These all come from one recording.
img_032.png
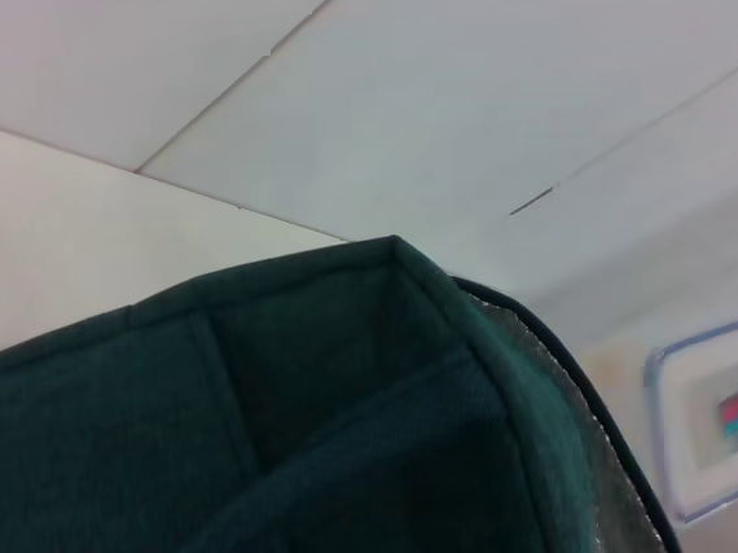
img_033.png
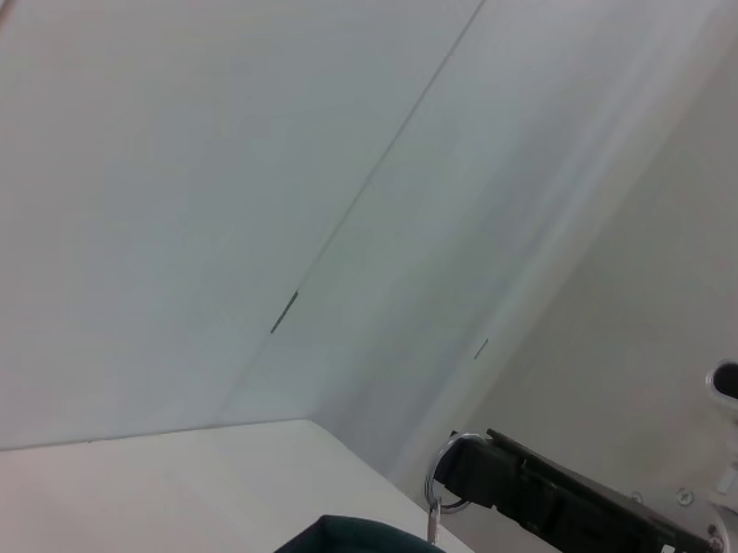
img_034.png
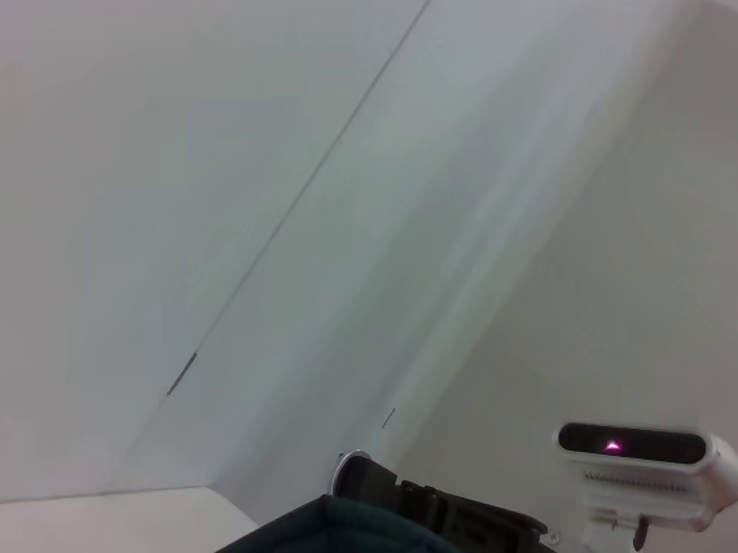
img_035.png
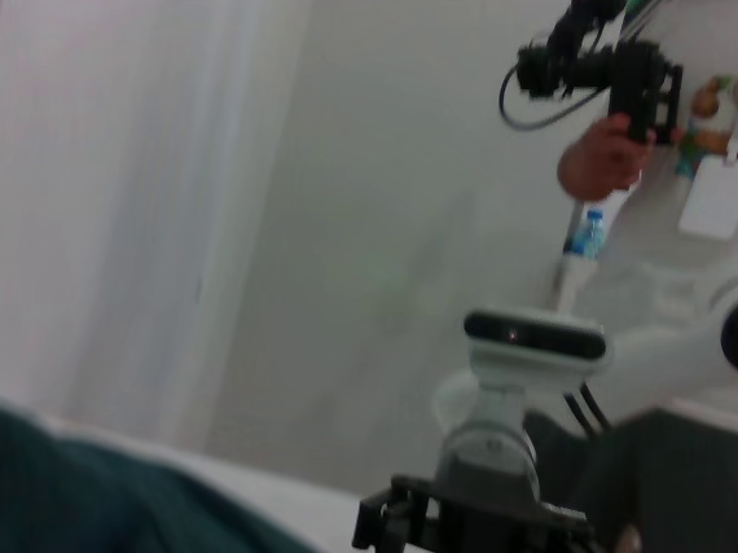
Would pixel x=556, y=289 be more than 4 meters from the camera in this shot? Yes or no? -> No.
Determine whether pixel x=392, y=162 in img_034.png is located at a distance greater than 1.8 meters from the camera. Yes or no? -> No.
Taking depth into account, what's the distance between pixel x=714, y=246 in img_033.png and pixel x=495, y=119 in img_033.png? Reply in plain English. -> 1.019 meters
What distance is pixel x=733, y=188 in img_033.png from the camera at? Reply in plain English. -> It's roughly 1.643 meters from the lens.
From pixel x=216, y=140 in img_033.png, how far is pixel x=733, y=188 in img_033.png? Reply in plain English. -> About 1.443 meters, straight-line.
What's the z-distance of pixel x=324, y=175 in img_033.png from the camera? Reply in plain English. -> It's 0.591 meters away.
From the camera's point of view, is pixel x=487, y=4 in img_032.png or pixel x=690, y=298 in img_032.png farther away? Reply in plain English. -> Pixel x=690, y=298 in img_032.png, by depth.
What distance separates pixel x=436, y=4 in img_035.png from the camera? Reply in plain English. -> The camera is 1.779 meters from pixel x=436, y=4 in img_035.png.
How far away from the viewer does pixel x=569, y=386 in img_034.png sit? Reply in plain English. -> 1.703 meters from the camera.
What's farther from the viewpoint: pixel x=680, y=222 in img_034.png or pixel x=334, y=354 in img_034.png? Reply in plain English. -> It's pixel x=680, y=222 in img_034.png.
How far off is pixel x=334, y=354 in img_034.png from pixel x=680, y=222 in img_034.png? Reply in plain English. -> About 1.063 meters.
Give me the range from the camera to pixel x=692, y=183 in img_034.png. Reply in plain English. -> Its depth is about 1.743 meters.
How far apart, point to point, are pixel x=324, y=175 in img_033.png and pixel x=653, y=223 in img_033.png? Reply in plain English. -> Somewhere around 1.251 meters.
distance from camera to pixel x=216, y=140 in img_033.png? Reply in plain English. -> 0.465 meters or so.
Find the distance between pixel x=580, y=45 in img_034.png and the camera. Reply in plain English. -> I'd say 1.126 meters.
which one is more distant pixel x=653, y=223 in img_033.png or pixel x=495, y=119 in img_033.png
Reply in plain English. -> Probably pixel x=653, y=223 in img_033.png.
